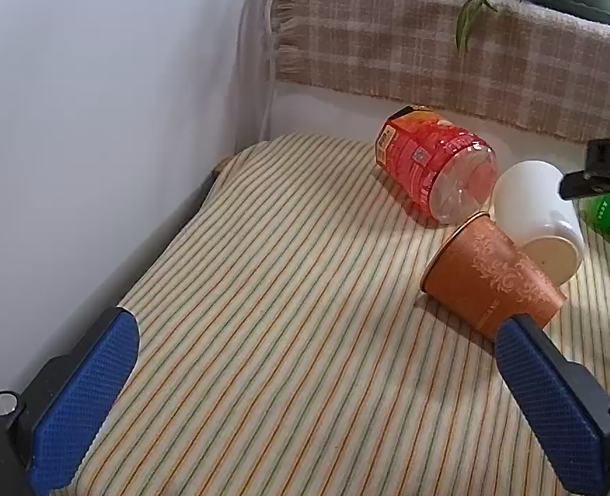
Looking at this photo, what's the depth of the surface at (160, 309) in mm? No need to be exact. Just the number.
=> 296
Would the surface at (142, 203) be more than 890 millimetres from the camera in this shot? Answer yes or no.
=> No
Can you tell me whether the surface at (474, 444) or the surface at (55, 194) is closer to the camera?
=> surface at (474, 444)
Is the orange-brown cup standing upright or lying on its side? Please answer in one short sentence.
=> The orange-brown cup is lying on its side.
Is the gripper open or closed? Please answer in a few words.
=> The gripper is open.
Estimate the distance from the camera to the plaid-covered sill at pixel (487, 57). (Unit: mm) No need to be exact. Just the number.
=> 390
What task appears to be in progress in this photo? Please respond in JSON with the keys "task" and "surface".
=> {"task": "approaching a group of cups and bottles, possibly to pick one up", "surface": "striped cloth"}
